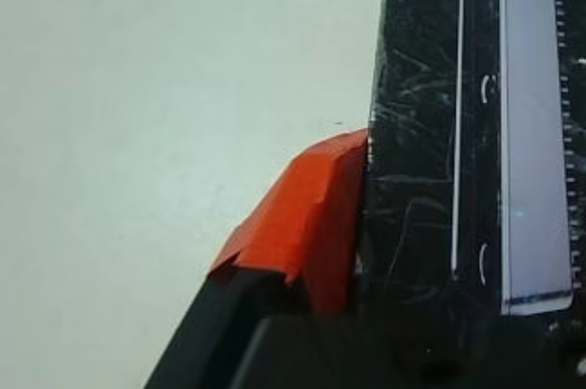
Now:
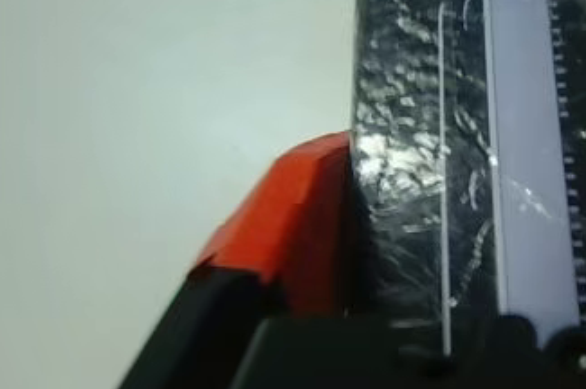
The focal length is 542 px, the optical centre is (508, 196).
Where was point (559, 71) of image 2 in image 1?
[563, 13]
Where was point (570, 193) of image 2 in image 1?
[563, 82]
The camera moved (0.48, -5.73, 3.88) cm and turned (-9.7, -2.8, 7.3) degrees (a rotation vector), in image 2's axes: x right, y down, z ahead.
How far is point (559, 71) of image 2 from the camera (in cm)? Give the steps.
In image 1: (563, 13)
Lens distortion: small
Without the rotation = (563, 13) rotated by (9.7, 2.8, -7.3) degrees = (563, -106)
Disparity in y = -106 - 71 = -177 px
Pixels from centre = -106 - 196 = -302 px
Depth = (focal length * move down - pixels from centre * move ahead) / disparity = (542 * (-5.73) - (-302) * 3.88) / (-177) = (-3105.66 - (-1171.76)) / (-177) = -1933.9 / (-177) = 10.9 cm
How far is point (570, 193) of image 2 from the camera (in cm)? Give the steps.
In image 1: (563, 82)
Lens distortion: small
Without the rotation = (563, 82) rotated by (9.7, 2.8, -7.3) degrees = (572, -27)
Disparity in y = -27 - 193 = -220 px
Pixels from centre = -27 - 196 = -223 px
Depth = (focal length * move down - pixels from centre * move ahead) / disparity = (542 * (-5.73) - (-223) * 3.88) / (-220) = (-3105.66 - (-865.24)) / (-220) = -2240.42 / (-220) = 10.2 cm
